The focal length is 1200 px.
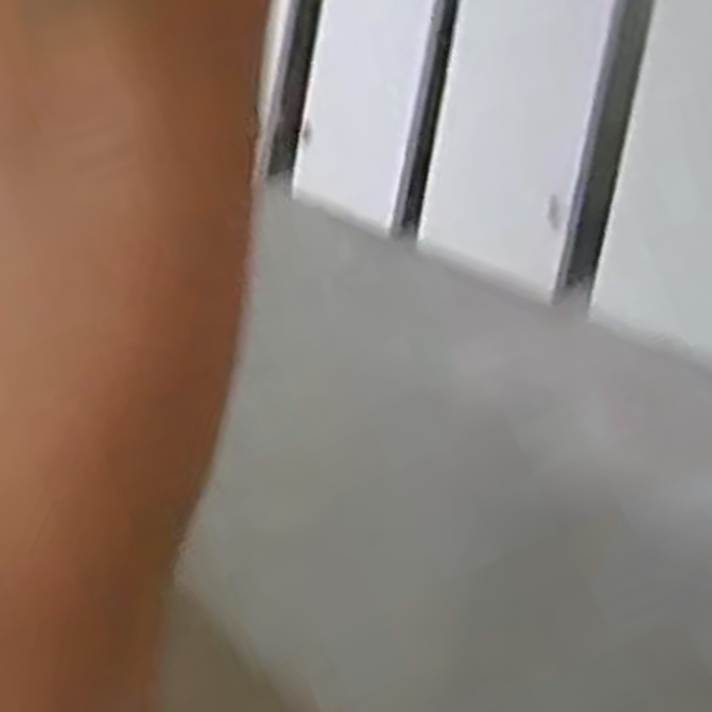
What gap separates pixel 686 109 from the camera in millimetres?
1319

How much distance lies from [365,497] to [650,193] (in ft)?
2.011

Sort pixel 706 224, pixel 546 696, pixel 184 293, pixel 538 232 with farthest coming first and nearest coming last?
1. pixel 538 232
2. pixel 706 224
3. pixel 546 696
4. pixel 184 293

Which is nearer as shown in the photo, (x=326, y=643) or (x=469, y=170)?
(x=326, y=643)

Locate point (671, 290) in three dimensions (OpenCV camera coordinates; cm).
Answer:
(34.8, -7.2, 131.2)

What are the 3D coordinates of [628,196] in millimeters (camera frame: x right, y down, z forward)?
(314, -184, 1368)

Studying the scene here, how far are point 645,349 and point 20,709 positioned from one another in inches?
43.41

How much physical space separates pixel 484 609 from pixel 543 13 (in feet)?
2.798

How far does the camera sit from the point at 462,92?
1.541 metres

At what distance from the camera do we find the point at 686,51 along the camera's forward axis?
1.318 m

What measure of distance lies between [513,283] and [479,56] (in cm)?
30.5

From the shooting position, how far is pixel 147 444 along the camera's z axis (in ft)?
0.922

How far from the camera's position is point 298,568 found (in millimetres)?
920

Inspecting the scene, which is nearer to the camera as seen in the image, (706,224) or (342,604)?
(342,604)

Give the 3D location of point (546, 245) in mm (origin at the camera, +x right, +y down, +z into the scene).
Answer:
(230, -133, 1437)

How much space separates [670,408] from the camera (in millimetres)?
1263

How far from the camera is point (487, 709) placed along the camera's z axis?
0.856 metres

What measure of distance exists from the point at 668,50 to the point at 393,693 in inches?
32.02

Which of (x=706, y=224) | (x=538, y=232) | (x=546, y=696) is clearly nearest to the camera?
(x=546, y=696)

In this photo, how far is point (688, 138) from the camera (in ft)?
4.323

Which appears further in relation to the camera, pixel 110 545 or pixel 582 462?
pixel 582 462

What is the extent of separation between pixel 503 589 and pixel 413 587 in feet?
0.218

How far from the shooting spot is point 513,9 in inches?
58.59
